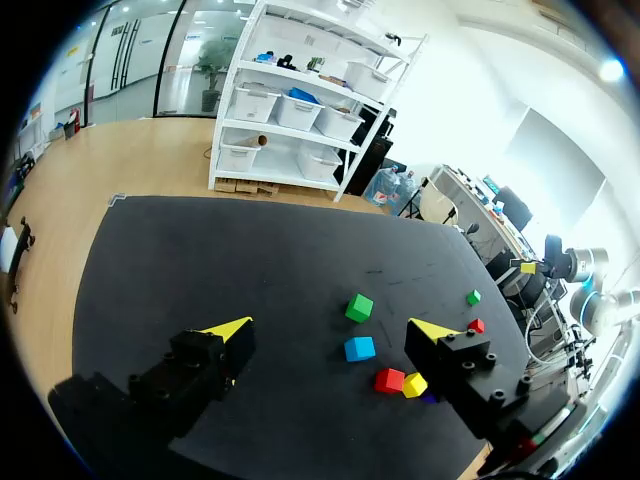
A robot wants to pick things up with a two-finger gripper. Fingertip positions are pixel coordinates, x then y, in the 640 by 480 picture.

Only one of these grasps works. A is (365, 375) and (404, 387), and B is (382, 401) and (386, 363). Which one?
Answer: B

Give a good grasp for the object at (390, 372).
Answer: [[383, 367], [388, 398]]

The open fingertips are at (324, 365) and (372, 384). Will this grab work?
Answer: No

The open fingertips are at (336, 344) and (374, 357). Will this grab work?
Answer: Yes

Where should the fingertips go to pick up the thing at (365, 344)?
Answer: [[332, 340], [377, 359]]

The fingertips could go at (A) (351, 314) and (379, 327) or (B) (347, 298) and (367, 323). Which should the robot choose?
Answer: B

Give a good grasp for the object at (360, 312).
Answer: [[341, 303], [369, 318]]

